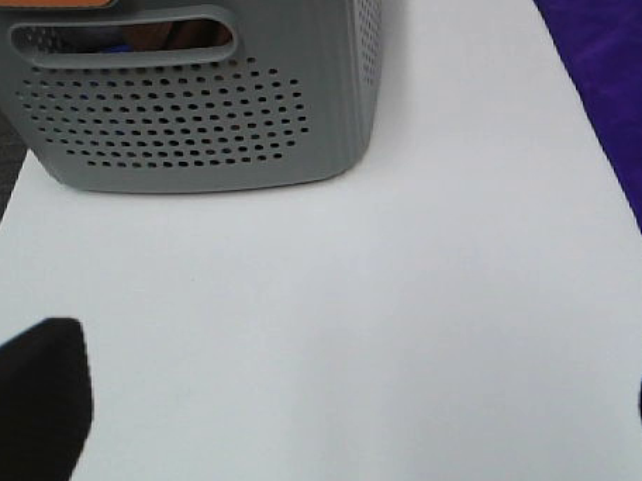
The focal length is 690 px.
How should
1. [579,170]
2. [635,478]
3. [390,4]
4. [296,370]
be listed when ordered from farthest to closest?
[390,4] → [579,170] → [296,370] → [635,478]

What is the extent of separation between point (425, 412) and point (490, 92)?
257 millimetres

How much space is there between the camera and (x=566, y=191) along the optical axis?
449mm

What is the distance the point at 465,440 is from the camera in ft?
1.196

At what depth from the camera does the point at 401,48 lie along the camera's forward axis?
0.560m

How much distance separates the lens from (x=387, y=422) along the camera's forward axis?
1.236 ft

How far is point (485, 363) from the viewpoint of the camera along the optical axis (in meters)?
0.388

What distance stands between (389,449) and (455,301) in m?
0.095

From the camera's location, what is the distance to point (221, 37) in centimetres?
44.3

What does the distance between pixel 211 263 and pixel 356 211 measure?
0.329 feet

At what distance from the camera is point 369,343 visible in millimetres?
405

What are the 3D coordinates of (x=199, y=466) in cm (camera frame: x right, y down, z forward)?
(-6.3, 11.7, 38.0)

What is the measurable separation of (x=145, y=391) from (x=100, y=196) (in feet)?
0.526

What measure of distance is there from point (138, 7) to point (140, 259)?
0.582 feet

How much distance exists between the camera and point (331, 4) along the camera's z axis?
360mm

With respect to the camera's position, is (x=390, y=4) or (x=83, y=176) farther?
(x=390, y=4)

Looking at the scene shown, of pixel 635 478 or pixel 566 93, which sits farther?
pixel 566 93

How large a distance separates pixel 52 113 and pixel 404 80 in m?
0.256

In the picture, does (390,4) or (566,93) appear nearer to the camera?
(566,93)

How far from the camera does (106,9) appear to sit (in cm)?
34.6

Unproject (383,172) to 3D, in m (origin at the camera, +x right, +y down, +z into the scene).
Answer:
(0.044, -0.048, 0.482)

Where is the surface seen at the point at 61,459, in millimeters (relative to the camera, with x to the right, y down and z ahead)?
(-40, 34, 116)

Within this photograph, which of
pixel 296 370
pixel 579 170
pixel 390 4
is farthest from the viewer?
pixel 390 4
